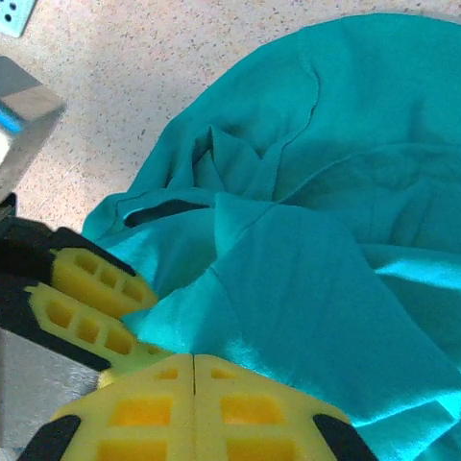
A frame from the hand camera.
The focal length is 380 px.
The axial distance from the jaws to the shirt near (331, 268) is 0.05 m.
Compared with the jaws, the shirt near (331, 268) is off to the right.
